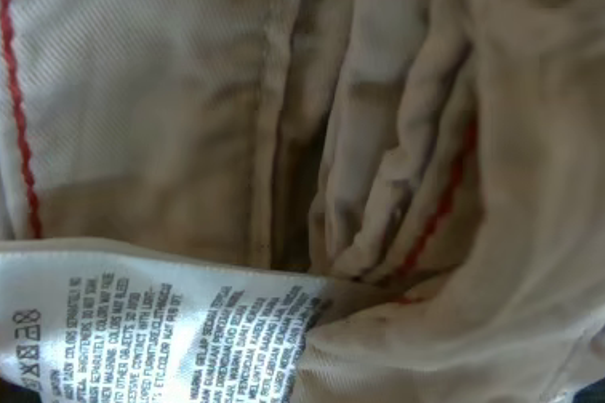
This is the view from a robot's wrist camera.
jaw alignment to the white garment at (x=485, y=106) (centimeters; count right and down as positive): (2, -5)
